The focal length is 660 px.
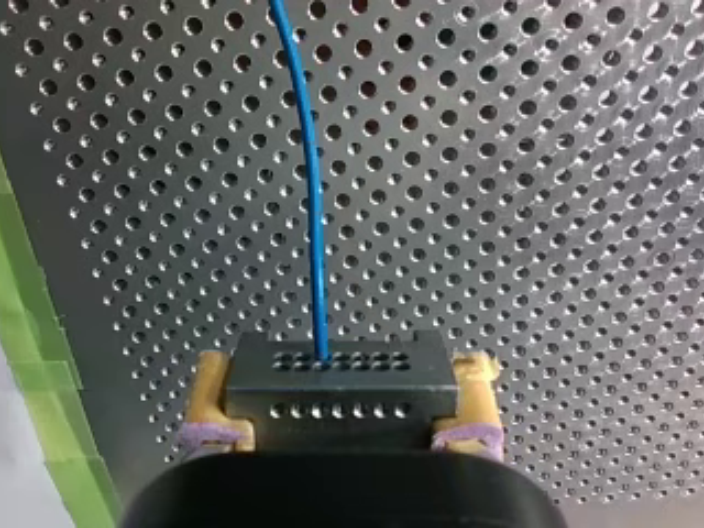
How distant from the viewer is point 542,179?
365mm

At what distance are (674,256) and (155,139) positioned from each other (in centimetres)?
30.1

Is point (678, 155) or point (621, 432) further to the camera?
point (621, 432)

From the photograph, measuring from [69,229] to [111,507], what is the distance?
0.242m

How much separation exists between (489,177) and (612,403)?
195 mm

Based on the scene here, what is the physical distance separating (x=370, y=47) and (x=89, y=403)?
30.0cm

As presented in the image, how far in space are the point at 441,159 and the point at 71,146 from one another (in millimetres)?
197

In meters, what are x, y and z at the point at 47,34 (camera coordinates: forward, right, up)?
(0.321, -0.147, 0.111)

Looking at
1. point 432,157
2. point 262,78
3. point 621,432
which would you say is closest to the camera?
point 262,78

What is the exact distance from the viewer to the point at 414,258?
39.2cm

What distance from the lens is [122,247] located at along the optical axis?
1.258 ft

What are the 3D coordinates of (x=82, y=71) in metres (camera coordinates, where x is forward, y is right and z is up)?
(0.331, -0.134, 0.096)

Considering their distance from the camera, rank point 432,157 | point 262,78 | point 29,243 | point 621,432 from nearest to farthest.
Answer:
point 262,78 → point 432,157 → point 29,243 → point 621,432

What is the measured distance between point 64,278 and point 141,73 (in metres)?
0.138

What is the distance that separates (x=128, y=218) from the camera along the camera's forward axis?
0.374 meters

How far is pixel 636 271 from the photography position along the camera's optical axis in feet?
1.302

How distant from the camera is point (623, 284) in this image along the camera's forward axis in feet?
1.332

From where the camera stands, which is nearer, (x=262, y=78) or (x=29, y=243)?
(x=262, y=78)

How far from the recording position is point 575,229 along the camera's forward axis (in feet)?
1.252

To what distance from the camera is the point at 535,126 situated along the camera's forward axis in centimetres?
35.0

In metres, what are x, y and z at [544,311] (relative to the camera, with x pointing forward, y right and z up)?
(0.411, 0.118, -0.029)

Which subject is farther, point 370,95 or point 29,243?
point 29,243

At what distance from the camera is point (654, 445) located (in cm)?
47.3
